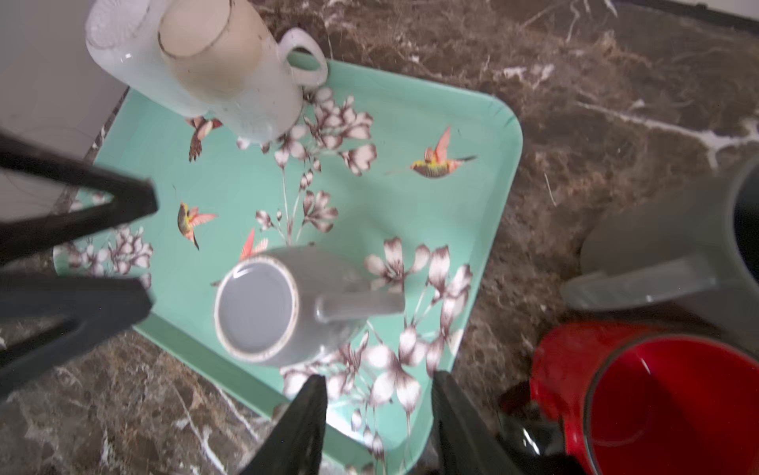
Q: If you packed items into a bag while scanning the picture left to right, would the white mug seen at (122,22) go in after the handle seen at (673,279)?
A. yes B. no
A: B. no
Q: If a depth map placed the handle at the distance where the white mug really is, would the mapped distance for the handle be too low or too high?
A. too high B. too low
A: A. too high
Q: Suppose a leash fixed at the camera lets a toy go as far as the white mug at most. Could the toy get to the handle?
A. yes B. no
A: A. yes
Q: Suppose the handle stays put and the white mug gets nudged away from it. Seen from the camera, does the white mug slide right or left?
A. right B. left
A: B. left
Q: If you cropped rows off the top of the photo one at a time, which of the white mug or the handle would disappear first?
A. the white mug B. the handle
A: A. the white mug
